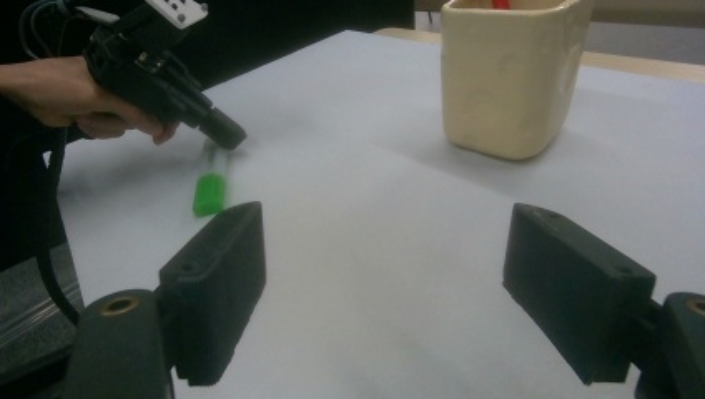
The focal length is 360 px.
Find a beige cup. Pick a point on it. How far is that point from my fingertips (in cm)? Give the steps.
Where the fingertips would meet: at (380, 220), depth ≈ 11.2 cm
Beige cup: at (512, 49), depth ≈ 23.0 cm
Ahead = object depth − fingertip depth = 23.0 − 11.2 = 11.8 cm
Right of the fingertips ≈ 9.4 cm
Down from the fingertips ≈ -10.3 cm
Total distance = √(ahead² + right² + down²) = √(11.8² + 9.4² + (-10.3)²) = 18.3 cm
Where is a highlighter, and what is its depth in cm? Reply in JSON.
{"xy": [208, 198], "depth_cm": 29.4}
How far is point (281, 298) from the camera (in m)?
0.220
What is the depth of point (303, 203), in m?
0.288
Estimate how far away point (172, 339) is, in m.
0.067
